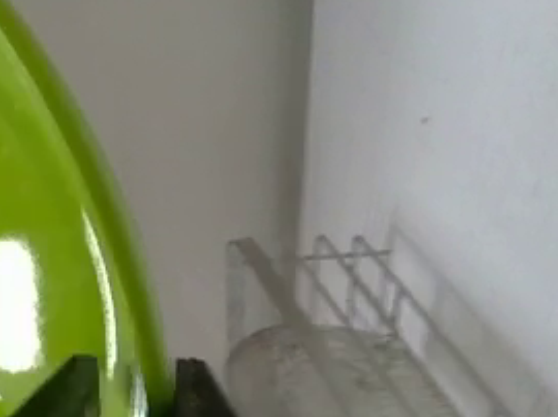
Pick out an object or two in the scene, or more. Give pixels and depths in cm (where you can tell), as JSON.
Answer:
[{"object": "clear plate", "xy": [346, 409]}, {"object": "rack", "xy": [346, 265], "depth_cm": 64.1}]

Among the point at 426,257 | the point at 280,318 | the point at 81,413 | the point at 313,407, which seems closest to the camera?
the point at 81,413

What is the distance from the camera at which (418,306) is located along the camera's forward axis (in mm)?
552

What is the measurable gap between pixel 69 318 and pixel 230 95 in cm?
51.0

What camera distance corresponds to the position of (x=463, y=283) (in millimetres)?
498

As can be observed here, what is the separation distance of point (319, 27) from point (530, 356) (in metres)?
0.299

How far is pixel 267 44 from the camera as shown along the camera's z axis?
65.6 cm

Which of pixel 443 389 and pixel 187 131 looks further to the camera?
pixel 187 131

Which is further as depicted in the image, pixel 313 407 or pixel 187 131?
pixel 187 131

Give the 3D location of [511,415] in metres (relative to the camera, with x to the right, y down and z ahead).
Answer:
(0.131, 0.118, 0.472)

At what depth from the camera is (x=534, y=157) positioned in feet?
1.378

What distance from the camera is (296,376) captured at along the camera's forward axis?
458mm

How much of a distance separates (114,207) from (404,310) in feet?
1.543

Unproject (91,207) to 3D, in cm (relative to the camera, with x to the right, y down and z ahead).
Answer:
(-2.8, 0.0, 12.1)

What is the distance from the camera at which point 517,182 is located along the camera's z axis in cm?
43.6

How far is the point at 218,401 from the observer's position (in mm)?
116

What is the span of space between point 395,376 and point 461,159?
0.426 feet

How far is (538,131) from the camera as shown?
0.414m
